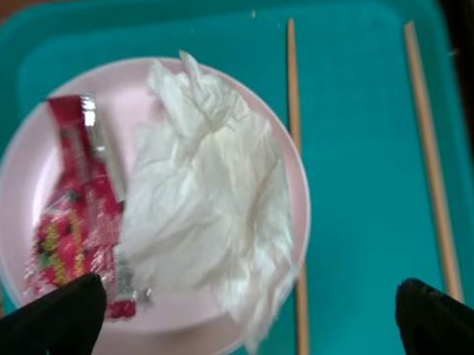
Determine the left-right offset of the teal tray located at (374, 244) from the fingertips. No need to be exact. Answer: right 8 cm
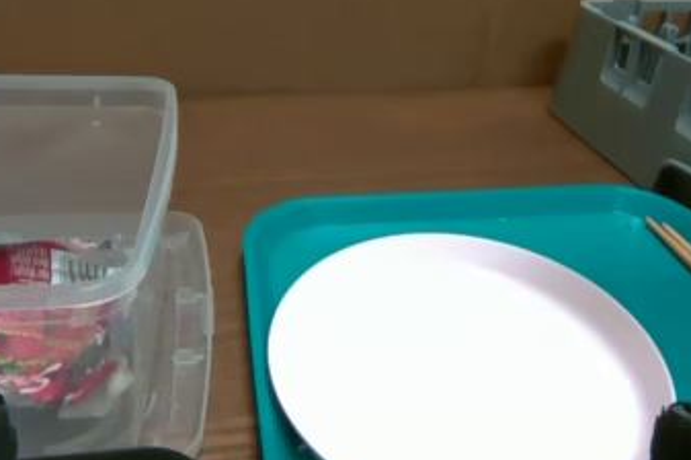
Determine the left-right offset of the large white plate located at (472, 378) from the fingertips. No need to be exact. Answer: right 7 cm
